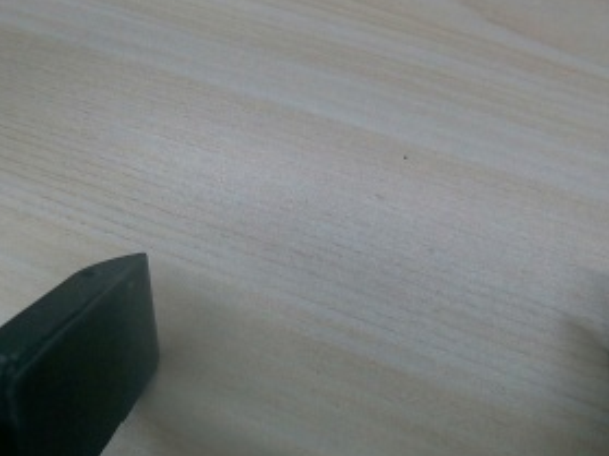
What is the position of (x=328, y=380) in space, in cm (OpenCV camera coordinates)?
(0.5, 3.2, 9.9)

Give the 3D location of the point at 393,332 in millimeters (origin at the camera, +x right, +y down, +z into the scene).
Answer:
(20, 23, 103)

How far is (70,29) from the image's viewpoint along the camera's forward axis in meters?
0.15

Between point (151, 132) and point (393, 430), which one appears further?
point (151, 132)

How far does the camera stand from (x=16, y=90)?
0.14 meters

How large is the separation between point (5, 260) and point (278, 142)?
0.236 ft

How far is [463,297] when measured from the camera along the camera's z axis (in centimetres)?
10.6

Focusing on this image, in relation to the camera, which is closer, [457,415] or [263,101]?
[457,415]

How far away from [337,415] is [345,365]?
0.01 metres

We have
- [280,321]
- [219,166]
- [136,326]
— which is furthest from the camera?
[219,166]

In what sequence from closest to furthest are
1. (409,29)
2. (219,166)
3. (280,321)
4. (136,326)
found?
(136,326) < (280,321) < (219,166) < (409,29)

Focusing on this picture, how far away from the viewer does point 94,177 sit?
0.13m

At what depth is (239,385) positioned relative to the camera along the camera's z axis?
100mm

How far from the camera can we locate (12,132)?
136mm

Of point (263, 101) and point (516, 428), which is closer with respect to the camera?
point (516, 428)

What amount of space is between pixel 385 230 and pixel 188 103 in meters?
0.07

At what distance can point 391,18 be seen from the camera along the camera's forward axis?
0.495 ft

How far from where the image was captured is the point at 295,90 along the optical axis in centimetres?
13.8

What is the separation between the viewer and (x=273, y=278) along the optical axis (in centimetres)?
11.1

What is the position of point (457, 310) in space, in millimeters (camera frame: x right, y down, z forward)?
(35, 19, 105)

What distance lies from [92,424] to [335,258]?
0.201 feet

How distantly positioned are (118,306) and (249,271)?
4.1cm

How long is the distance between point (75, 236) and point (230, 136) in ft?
0.15
